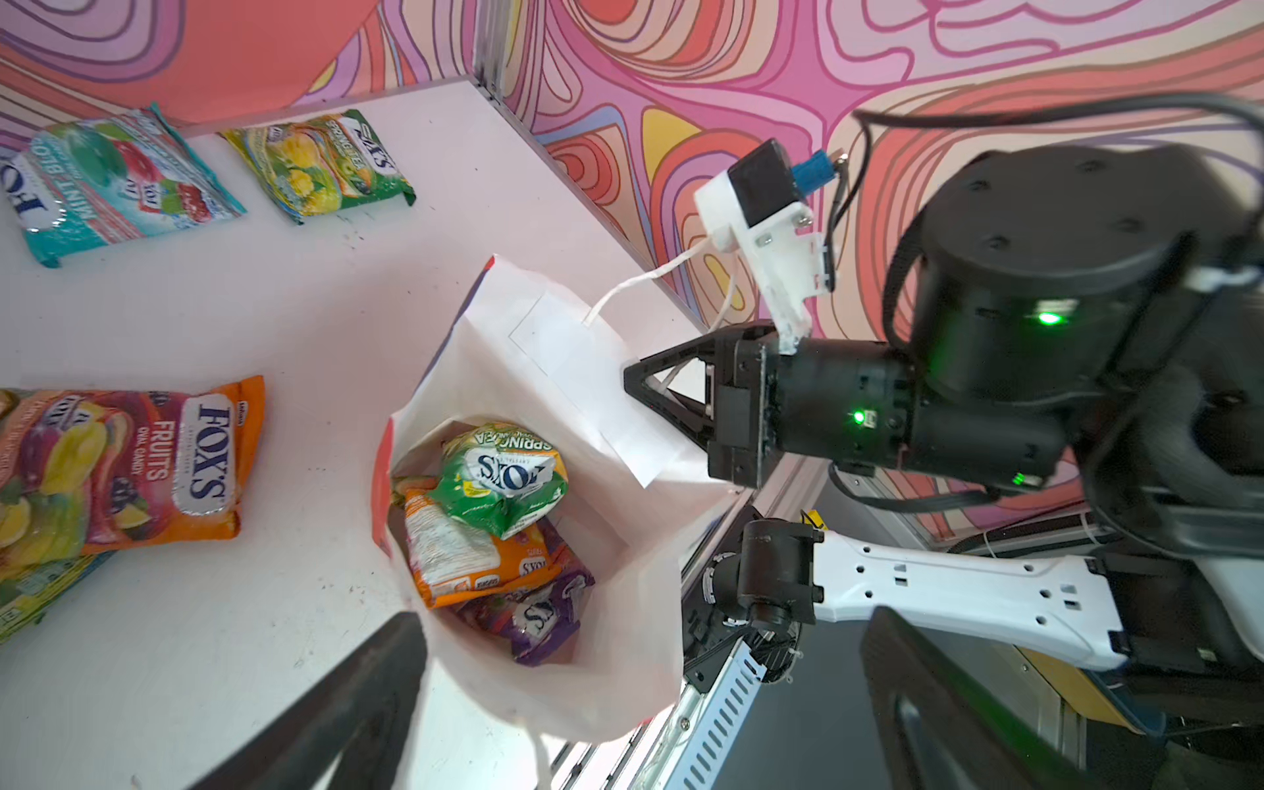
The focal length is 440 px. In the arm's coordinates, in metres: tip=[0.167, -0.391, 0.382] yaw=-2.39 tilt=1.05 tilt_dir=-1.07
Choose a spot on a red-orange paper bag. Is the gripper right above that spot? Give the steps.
Red-orange paper bag: at (602, 383)
Spot straight below the gripper: (460, 663)
Offset right in the image ≈ 0.041 m
Offset up in the image ≈ 0.148 m
Image right, in the arm's axes = (cos(yaw), sin(yaw)) = (cos(-2.39), sin(-2.39)) = (-0.731, -0.683)
Image up, in the arm's axes = (-sin(yaw), cos(yaw)) = (0.683, -0.731)
Move = offset right · image right + offset up · image up = 0.041 · (-0.731, -0.683) + 0.148 · (0.683, -0.731) = (0.071, -0.136) m
Target = tip + move = (0.167, -0.391) + (0.071, -0.136) = (0.238, -0.527) m
Length of the move = √(0.071² + (-0.136)²) = 0.153 m
Lined up (within 0.02 m)? 0.153 ≥ 0.02, so no
